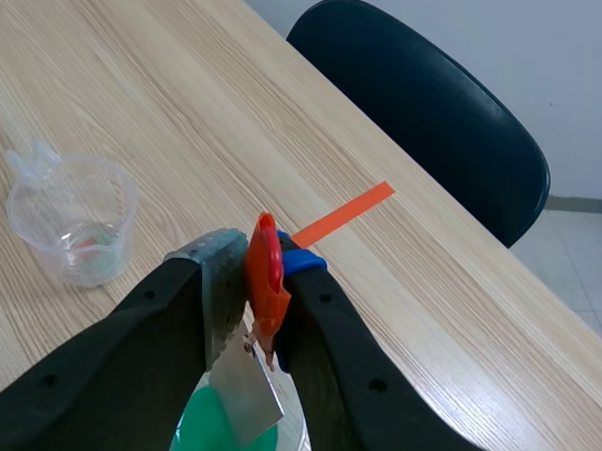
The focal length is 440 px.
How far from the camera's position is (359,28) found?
0.61m

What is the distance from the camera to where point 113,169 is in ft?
1.20

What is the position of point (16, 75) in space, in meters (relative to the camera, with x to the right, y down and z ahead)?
(-0.331, -0.175, 0.498)

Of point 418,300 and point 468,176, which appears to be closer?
point 418,300

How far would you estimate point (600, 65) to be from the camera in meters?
1.08

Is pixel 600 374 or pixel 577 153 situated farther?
pixel 577 153

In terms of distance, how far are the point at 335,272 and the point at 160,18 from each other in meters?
0.44

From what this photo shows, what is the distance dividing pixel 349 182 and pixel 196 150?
182mm

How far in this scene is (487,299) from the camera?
0.48 meters

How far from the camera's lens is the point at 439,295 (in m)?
0.47

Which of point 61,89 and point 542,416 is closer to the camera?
point 542,416

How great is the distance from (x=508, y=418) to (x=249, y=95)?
0.47 meters

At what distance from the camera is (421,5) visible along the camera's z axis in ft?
2.99

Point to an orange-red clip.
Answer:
(265,267)

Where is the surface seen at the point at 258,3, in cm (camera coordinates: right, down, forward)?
(-8.6, -44.8, 88.6)

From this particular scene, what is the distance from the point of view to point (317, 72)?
623 millimetres

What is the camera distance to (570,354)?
46.5 centimetres

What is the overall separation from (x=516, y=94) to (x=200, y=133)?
3.095 feet
